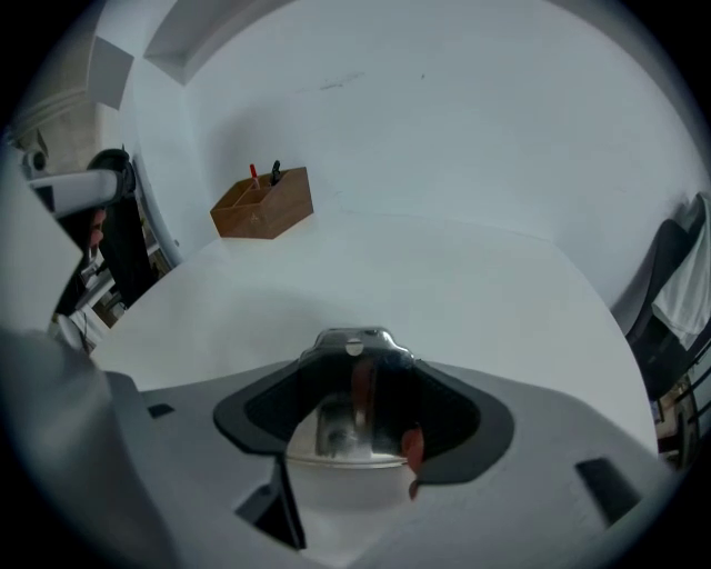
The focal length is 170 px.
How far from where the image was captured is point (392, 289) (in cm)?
21.3

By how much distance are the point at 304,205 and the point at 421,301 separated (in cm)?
33.8

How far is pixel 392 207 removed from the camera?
35.4cm

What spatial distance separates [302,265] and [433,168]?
30.7 centimetres

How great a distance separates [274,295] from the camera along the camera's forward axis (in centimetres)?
22.1

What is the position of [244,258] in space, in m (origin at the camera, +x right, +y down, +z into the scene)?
(-0.214, -0.043, 0.285)

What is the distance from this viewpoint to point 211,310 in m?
0.209

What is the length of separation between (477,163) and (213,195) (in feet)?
2.639

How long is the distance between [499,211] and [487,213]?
0.028m

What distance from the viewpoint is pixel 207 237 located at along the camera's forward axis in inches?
20.64

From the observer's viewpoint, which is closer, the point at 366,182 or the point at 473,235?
the point at 473,235

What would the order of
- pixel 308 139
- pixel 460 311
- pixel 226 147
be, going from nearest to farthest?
pixel 460 311
pixel 308 139
pixel 226 147

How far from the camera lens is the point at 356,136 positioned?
0.910 ft

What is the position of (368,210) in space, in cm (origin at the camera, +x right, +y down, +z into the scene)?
(2.7, -16.5, 37.6)

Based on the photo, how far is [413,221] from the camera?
1.091 feet

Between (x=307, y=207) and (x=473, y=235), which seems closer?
(x=473, y=235)

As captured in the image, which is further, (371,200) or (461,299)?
(371,200)

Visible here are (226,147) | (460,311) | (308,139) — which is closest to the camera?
(460,311)

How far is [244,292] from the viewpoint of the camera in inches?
8.95

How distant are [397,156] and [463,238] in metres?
0.206

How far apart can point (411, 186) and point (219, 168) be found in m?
0.599

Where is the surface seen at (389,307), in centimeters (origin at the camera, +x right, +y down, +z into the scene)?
(3.9, 3.2, 19.6)

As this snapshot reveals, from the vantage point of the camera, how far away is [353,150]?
0.298 metres
